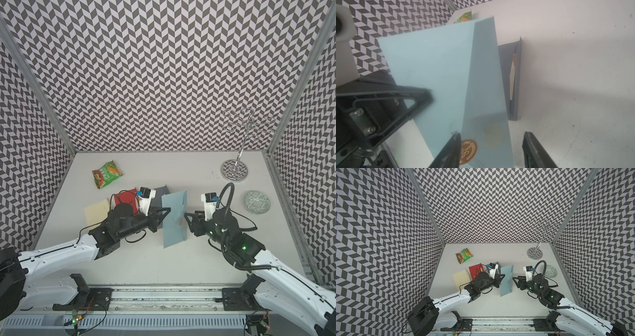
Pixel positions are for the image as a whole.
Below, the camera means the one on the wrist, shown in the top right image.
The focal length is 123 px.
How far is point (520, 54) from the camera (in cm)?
34.2
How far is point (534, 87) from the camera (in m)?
0.275
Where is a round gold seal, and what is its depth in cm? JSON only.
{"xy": [468, 150], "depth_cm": 12.1}
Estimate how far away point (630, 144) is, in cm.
16.7
